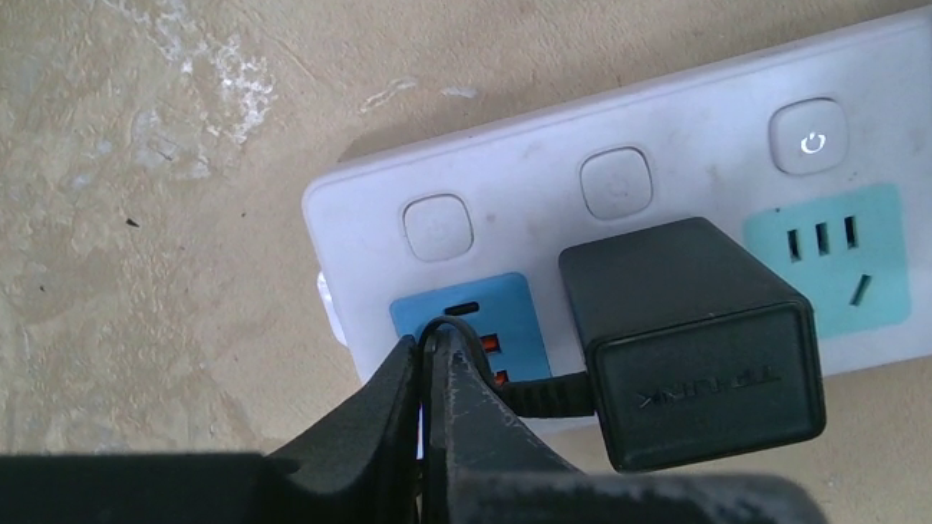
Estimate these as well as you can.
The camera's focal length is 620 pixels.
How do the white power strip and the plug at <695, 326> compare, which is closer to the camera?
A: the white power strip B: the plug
B
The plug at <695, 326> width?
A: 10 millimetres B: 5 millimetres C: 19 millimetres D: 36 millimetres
D
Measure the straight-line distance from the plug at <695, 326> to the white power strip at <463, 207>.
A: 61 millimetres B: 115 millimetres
A
